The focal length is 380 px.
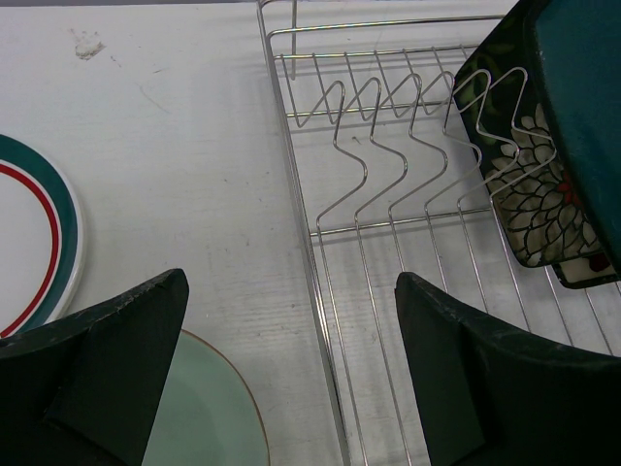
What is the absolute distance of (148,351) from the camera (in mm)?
115

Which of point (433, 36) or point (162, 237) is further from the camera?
point (433, 36)

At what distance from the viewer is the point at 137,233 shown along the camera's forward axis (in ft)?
1.013

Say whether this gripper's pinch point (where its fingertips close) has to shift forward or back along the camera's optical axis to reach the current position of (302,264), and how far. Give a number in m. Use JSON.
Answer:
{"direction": "forward", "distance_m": 0.166}

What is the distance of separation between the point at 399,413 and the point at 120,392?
244mm

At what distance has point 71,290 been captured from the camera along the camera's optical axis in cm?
26.9

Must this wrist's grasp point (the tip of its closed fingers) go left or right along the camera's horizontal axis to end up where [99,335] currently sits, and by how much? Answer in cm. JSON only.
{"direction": "left", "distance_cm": 4.2}

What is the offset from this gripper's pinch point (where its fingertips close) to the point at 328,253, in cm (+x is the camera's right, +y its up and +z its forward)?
(2.7, 0.2, 17.1)

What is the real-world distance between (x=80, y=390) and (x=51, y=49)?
1.276ft

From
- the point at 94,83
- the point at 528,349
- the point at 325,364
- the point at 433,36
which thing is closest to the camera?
the point at 528,349

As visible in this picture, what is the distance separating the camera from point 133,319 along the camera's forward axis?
10.5 cm

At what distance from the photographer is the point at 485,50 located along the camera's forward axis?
31.9 centimetres

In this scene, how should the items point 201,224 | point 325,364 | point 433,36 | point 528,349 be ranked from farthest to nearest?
point 433,36, point 201,224, point 325,364, point 528,349

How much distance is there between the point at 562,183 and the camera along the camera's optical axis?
0.276m

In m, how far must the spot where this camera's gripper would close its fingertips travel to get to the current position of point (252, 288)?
0.162

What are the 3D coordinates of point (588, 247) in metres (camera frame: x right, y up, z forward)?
(0.210, -0.008, 0.278)

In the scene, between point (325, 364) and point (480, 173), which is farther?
point (480, 173)

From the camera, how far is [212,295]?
30.1cm

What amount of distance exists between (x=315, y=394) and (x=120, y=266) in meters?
0.182

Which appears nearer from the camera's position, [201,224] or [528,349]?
[528,349]

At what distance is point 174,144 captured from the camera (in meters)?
0.336

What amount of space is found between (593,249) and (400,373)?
0.170 metres

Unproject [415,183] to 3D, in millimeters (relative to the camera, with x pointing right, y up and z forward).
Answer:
(103, 48, 349)

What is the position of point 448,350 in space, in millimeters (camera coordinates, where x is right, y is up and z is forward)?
(36, -28, 94)

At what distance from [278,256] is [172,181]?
113 mm

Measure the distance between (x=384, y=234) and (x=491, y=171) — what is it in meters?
0.106

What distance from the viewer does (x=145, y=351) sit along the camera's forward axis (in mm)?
113
